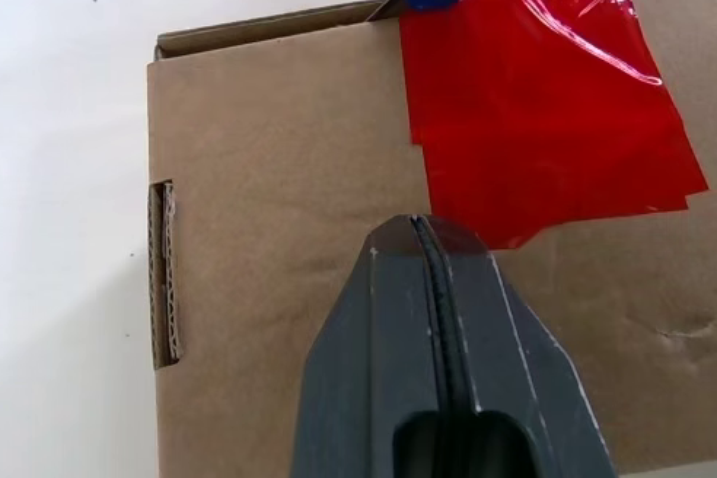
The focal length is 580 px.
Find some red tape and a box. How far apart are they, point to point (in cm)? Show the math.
Red tape: pixel (545, 93), depth ≈ 11.0 cm
Box: pixel (274, 161), depth ≈ 11.1 cm
Offset in the image plane ≈ 5.3 cm
Depth offset = 11.1 - 11.0 = 0.1 cm
Distance = √(offset in the image plane² + depth offset²) = √(5.3² + 0.1²) = 5.3 cm
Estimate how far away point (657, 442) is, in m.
0.089
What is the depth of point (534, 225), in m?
0.102
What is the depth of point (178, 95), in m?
0.121
